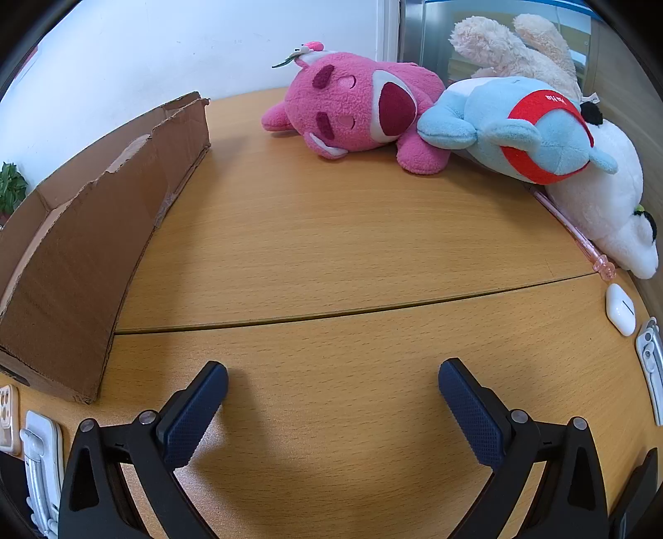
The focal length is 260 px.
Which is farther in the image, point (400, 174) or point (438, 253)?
point (400, 174)

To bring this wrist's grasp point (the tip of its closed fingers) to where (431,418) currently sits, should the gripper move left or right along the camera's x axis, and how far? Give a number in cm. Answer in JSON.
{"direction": "right", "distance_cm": 4.4}

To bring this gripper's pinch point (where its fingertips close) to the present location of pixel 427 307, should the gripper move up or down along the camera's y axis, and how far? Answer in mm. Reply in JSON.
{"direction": "up", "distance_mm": 26}

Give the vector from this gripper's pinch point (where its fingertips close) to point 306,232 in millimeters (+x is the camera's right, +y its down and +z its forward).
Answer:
(-18, -73, 38)

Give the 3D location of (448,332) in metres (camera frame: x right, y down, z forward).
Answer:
(0.061, 0.023, 0.122)

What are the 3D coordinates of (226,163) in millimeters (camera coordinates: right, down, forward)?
(-118, -140, 245)

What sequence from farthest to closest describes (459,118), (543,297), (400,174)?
(400,174), (459,118), (543,297)

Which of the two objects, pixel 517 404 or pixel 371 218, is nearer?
pixel 517 404

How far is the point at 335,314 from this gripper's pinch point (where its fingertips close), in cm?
2.3

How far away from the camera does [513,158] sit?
12.8 centimetres

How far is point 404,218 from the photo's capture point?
176 mm

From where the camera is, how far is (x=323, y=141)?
219 mm

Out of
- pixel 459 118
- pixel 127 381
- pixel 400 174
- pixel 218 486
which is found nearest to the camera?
pixel 218 486

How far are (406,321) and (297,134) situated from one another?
27.7 centimetres

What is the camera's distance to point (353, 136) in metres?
0.205

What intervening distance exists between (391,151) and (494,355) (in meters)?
0.234

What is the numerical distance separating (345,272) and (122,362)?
0.150 metres

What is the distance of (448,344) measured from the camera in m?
0.118

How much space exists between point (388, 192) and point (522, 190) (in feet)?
0.581

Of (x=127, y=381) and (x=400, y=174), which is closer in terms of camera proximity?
(x=127, y=381)

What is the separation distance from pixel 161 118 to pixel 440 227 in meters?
0.374

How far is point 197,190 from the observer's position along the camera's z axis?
0.213 m

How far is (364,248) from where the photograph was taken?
158 millimetres

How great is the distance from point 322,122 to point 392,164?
0.267 ft

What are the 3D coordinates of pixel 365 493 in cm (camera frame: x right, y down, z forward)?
(1.4, 8.4, 7.9)

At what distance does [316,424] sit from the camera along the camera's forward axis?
0.098 meters

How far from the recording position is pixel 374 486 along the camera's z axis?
0.264 feet
